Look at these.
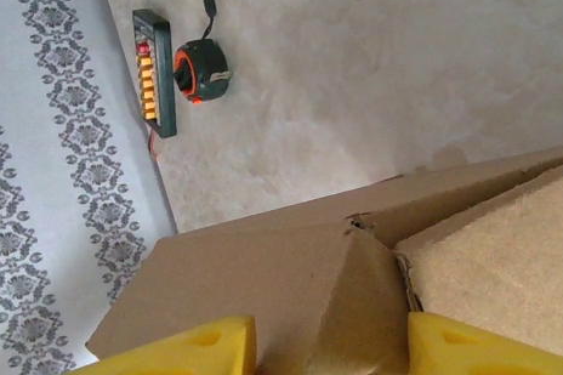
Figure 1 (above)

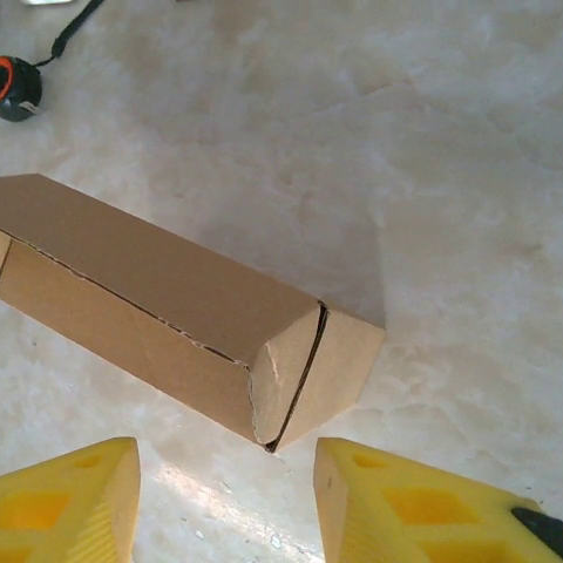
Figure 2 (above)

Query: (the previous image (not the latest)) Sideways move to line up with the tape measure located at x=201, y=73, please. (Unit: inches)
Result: Left 4.4 inches.
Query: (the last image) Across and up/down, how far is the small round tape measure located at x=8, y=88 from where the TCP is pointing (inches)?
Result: Left 7.5 inches and up 2.1 inches.
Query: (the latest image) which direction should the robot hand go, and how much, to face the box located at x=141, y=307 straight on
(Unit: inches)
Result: Left 0.9 inches and up 0.5 inches.
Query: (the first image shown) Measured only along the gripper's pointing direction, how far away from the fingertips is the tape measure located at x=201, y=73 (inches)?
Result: 13.7 inches.
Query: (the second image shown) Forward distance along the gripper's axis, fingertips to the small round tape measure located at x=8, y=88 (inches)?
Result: 14.9 inches.
